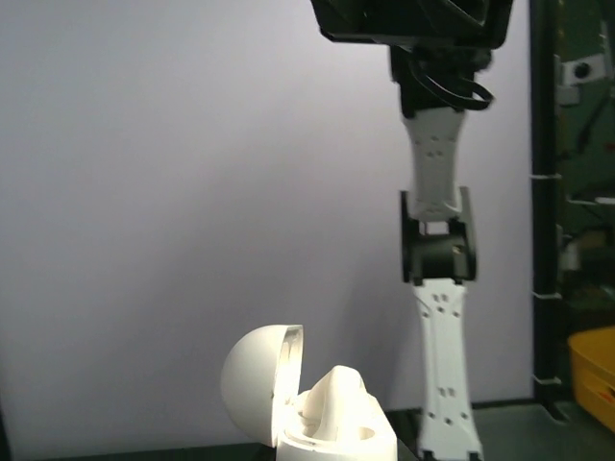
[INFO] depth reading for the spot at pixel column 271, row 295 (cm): 74.1
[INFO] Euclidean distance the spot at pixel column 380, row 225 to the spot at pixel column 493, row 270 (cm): 21.6
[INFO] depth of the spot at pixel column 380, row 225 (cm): 71.9
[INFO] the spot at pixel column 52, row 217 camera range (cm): 73.4
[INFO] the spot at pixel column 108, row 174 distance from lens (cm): 71.9
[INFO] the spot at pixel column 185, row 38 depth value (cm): 68.4
